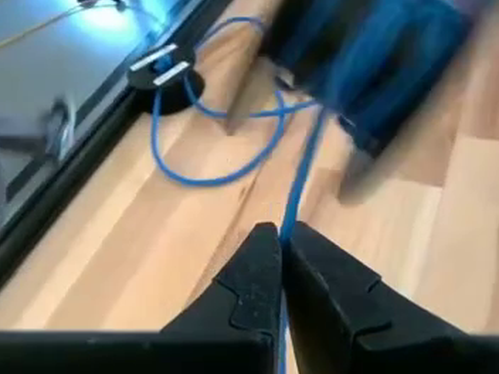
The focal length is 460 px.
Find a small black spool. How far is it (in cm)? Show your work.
Position in the image: (162, 70)
Endpoints: (139, 94), (193, 66)
Size in pixels = √((193 - 139)² + (94 - 66)²) = 61 px
Actual size ≈ 5.7 cm
Depth = focal length × actual size / size in pixels = 460 × 5.7 / 61 = 43.0 cm
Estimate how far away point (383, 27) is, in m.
0.096
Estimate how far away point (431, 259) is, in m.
0.282
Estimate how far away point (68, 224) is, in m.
0.370
